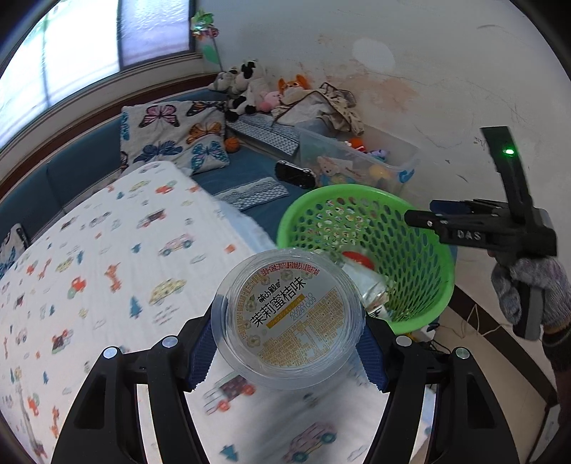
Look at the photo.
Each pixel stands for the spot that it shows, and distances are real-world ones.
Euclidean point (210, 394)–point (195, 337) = 134 mm
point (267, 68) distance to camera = 982 mm
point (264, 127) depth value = 993 mm
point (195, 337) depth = 80 mm
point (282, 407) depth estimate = 157 mm
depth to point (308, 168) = 848 mm
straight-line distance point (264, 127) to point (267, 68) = 442 mm
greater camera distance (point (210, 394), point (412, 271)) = point (412, 271)
